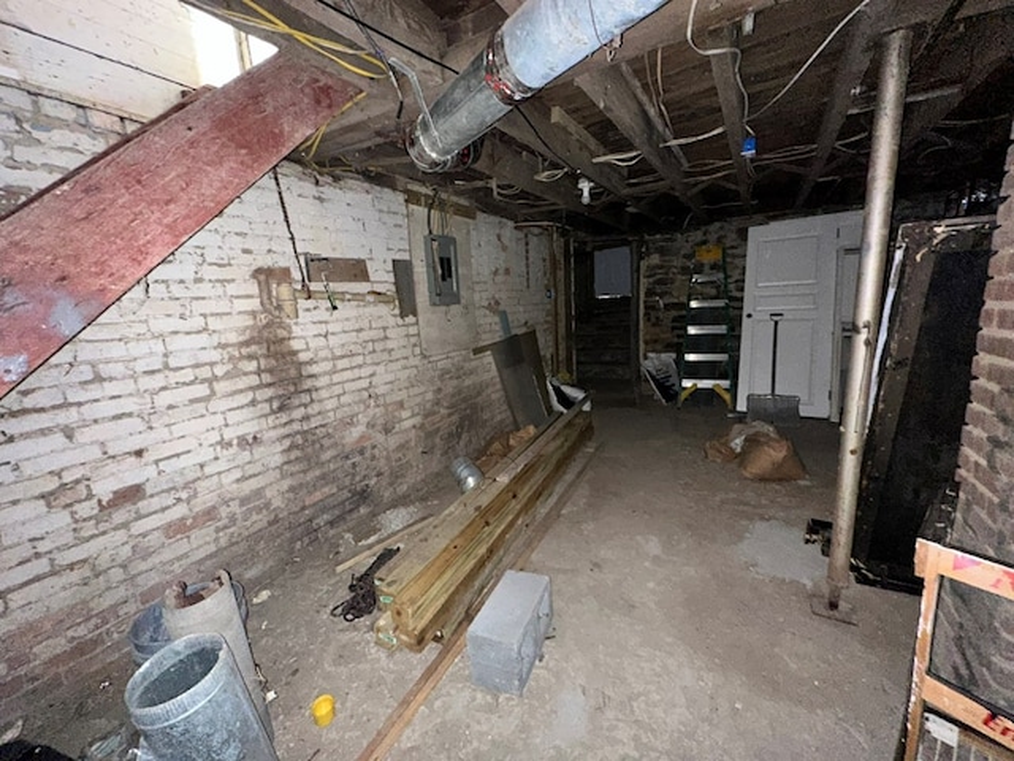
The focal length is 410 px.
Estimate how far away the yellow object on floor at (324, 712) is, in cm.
175.2
